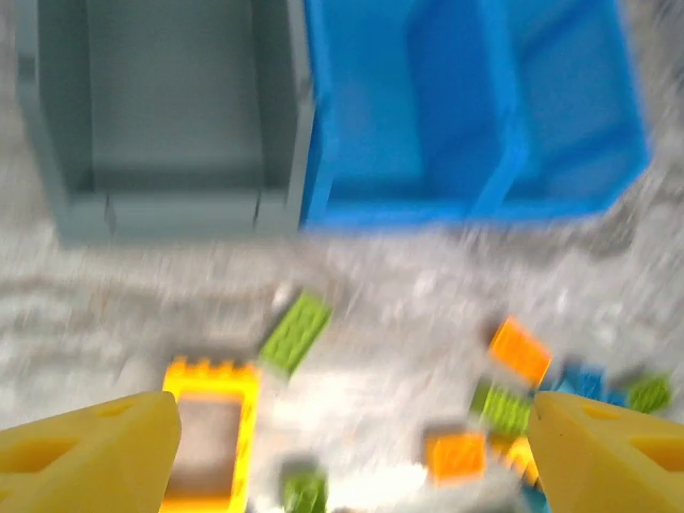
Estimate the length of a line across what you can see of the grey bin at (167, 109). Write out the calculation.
Real span ≈ 15.3 cm
Edge pixels: (26, 121), (312, 121)
Span in pixels = 312 - 26 = 286 px
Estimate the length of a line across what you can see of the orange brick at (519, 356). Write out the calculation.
Real span ≈ 3.8 cm
Edge pixels: (511, 368), (534, 337)
Span in pixels = √((534 - 511)² + (368 - 337)²) = 39 px
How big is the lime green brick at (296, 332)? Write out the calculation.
Real span ≈ 6.5 cm
Edge pixels: (273, 366), (319, 299)
Span in pixels = √((319 - 273)² + (366 - 299)²) = 81 px
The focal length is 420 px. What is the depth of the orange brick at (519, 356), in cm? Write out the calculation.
Distance = focal length × real span / span in pixels = 420 × 3.8 / 39 = 40.9 cm
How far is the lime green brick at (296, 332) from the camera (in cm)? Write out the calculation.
Distance = focal length × real span / span in pixels = 420 × 6.5 / 81 = 33.7 cm
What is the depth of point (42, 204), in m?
0.30
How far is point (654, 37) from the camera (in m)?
0.58
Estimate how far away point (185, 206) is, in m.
0.28
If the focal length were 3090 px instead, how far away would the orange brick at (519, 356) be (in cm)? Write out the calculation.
Distance = focal length × real span / span in pixels = 3090 × 3.8 / 39 = 301.1 cm
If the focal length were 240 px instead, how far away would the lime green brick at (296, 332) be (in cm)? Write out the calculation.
Distance = focal length × real span / span in pixels = 240 × 6.5 / 81 = 19.3 cm
